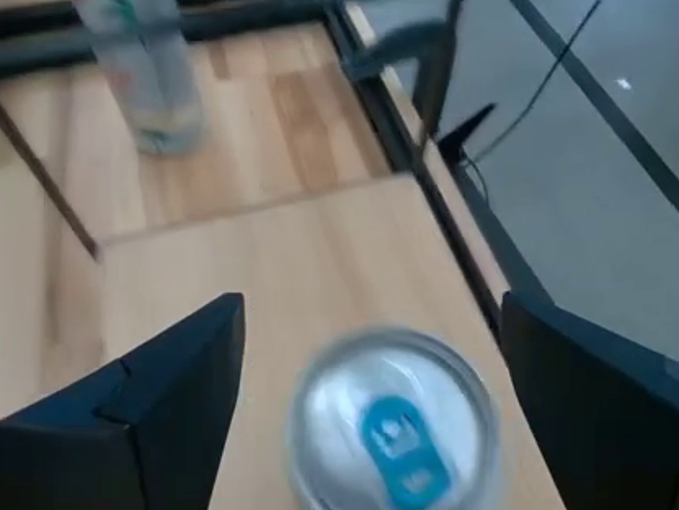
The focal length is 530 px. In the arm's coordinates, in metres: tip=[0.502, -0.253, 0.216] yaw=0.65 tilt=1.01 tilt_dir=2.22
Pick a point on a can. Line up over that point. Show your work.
Can: at (394, 417)
Spot straight below the gripper: (370, 369)
Error right in the image ≈ 0.005 m
Error up in the image ≈ -0.011 m
Image right, in the arm's axes = (cos(yaw), sin(yaw)) = (cos(0.65), sin(0.65)) = (0.796, 0.605)
Image up, in the arm's axes = (-sin(yaw), cos(yaw)) = (-0.605, 0.796)
Move = error right · image right + error up · image up = 0.005 · (0.796, 0.605) + (-0.011) · (-0.605, 0.796) = (0.011, -0.006) m
Goal = tip + move = (0.502, -0.253) + (0.011, -0.006) = (0.513, -0.259) m
Distance to move = √(0.011² + (-0.006)²) = 0.013 m
Lined up before moving (within 0.02 m)? 0.013 < 0.02, so yes
